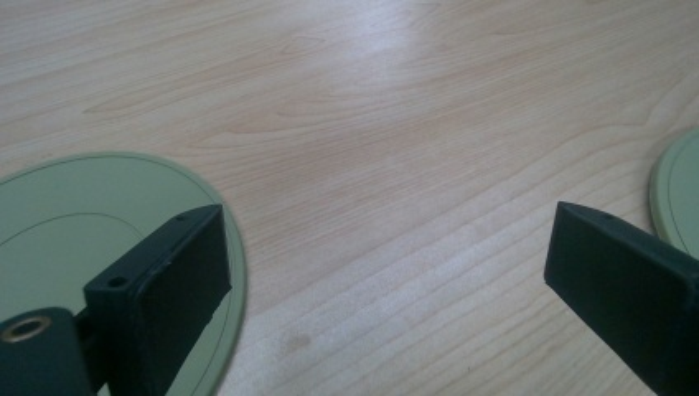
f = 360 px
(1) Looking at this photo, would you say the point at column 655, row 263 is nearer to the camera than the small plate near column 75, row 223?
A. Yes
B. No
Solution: A
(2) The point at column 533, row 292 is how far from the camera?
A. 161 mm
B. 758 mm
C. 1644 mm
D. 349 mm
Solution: A
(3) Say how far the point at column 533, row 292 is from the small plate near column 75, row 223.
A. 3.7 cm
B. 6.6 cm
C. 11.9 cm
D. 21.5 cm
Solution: D
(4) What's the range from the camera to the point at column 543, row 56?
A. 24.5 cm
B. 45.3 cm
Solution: A
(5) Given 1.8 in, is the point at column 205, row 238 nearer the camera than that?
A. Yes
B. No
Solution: B
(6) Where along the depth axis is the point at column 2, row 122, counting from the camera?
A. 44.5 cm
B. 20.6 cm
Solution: B
